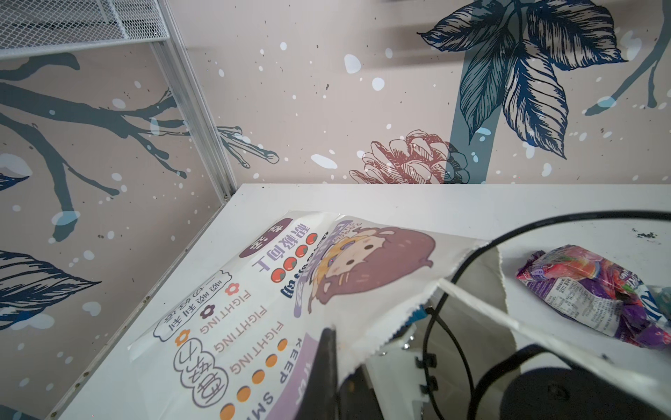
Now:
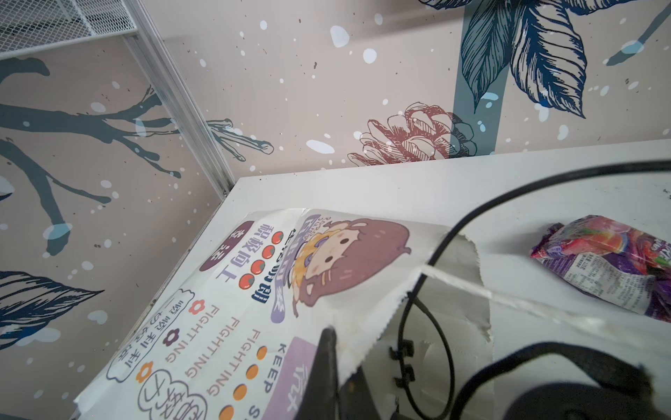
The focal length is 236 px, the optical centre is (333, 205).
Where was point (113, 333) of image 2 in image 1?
[104, 326]
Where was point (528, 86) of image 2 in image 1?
[517, 126]
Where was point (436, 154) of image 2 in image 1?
[432, 179]
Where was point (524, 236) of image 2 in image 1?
[511, 260]
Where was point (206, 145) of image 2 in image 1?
[213, 149]
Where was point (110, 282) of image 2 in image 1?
[107, 274]
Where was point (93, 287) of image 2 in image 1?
[91, 277]
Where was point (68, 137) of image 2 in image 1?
[88, 129]
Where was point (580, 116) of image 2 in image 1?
[562, 157]
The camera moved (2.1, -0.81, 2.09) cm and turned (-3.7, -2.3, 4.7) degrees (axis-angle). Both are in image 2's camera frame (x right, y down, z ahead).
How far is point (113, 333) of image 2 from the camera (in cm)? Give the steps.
In image 1: (104, 326)
Lens distortion: small, but non-square pixels can throw off triangulation
Depth by eye ≈ 38.1 cm
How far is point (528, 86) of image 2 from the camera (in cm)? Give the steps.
In image 1: (517, 126)
Lens distortion: small, but non-square pixels can throw off triangulation
Depth by eye ≈ 41.9 cm
